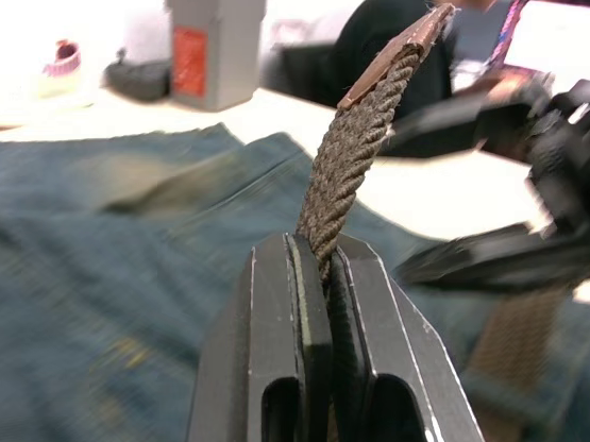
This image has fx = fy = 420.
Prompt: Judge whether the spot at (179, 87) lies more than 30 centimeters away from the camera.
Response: Yes

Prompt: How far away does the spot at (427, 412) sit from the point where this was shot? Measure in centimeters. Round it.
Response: That's 5 centimeters.

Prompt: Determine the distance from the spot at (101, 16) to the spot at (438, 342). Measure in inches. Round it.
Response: That's roughly 26 inches.

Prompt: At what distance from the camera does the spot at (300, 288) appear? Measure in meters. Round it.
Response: It's roughly 0.07 meters from the lens.

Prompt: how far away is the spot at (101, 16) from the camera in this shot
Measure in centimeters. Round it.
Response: 57 centimeters from the camera.

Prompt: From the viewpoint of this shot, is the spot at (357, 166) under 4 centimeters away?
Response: No

